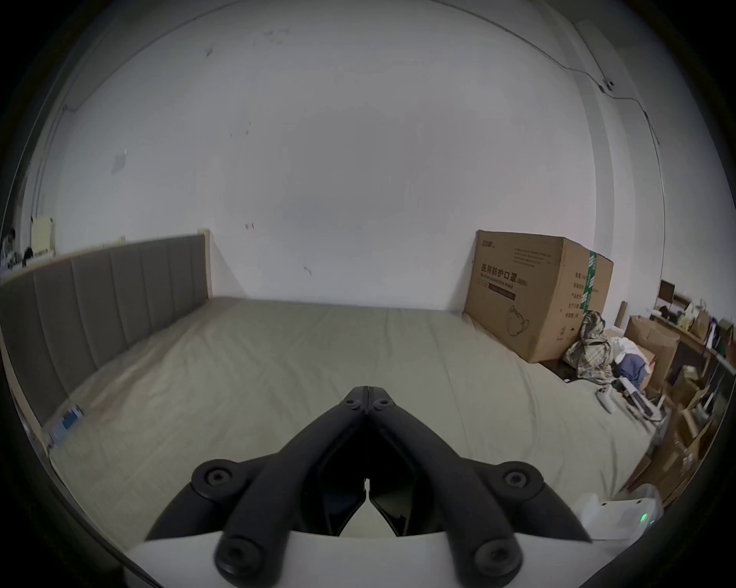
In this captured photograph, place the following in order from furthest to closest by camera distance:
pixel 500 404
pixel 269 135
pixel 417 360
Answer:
1. pixel 269 135
2. pixel 417 360
3. pixel 500 404

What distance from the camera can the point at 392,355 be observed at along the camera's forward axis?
0.692m

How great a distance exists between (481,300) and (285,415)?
3.494ft

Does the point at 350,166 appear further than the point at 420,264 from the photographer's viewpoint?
No

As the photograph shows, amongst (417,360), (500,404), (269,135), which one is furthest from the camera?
(269,135)

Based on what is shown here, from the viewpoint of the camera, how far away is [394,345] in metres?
0.757

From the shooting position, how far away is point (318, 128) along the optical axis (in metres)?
0.891

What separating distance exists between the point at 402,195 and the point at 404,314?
612mm

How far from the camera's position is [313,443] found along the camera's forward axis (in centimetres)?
6.2

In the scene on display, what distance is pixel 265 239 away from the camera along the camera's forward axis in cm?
103.4

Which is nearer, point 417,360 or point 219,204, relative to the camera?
point 417,360

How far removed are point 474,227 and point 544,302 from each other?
2.070 feet

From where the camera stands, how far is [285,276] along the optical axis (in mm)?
1101

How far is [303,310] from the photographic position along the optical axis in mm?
1000

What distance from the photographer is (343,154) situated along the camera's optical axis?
948 millimetres

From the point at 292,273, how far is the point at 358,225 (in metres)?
0.427

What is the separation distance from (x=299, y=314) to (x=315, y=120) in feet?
3.302

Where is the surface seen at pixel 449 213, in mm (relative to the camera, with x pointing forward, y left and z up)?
(1080, -443, 442)

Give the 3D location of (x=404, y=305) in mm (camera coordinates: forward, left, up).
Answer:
(1207, -202, -61)

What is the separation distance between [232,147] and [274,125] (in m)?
0.261

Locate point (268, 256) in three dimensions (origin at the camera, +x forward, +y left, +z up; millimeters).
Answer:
(1060, 530, 204)

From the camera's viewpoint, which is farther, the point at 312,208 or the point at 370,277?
the point at 370,277

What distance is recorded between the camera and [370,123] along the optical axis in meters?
0.906
